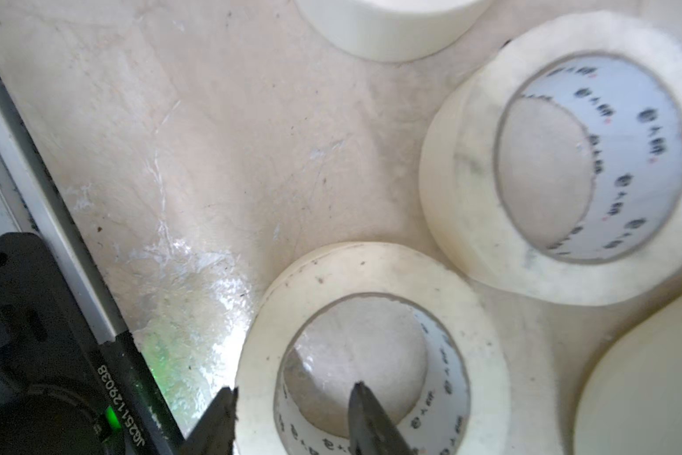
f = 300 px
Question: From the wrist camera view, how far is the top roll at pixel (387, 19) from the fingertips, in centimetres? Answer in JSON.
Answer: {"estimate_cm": 14.4}

